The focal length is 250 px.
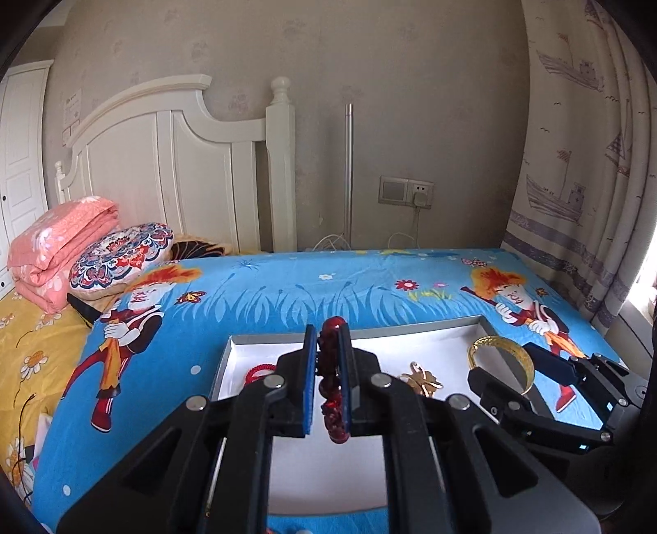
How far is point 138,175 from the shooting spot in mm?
745

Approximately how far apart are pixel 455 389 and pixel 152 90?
3.671ft

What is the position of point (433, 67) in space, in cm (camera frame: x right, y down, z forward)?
(32.5, -62.3, 54.1)

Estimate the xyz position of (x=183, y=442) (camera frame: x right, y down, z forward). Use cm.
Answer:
(-3.9, 4.7, 4.9)

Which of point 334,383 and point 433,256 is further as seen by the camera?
point 433,256

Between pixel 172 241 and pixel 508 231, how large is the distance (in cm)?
95.9

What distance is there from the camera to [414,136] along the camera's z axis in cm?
66.0

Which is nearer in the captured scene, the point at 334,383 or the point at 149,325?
the point at 334,383

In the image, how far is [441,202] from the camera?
29.28 inches

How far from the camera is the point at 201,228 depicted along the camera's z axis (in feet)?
2.711

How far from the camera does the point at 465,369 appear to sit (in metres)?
0.230

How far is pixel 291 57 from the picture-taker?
0.574 m

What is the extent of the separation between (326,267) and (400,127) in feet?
1.738

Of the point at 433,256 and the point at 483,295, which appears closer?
the point at 483,295

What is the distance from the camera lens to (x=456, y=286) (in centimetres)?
38.2

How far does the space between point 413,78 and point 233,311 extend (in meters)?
0.785

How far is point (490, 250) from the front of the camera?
528 mm

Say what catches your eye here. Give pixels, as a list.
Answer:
- dark red bead bracelet [331, 382]
